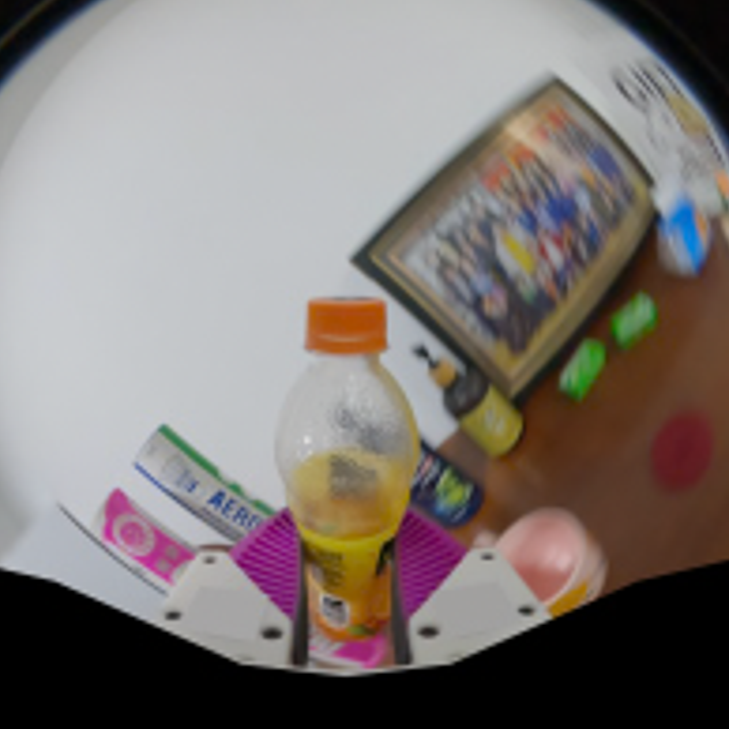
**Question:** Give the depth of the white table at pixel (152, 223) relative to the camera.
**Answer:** approx. 0.484 m

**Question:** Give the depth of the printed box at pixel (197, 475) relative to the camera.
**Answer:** approx. 0.311 m

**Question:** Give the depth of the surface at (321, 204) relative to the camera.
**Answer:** approx. 0.494 m

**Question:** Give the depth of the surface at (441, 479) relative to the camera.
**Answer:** approx. 0.390 m

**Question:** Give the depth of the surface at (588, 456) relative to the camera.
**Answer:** approx. 0.319 m

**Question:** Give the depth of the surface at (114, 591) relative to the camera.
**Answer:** approx. 0.952 m

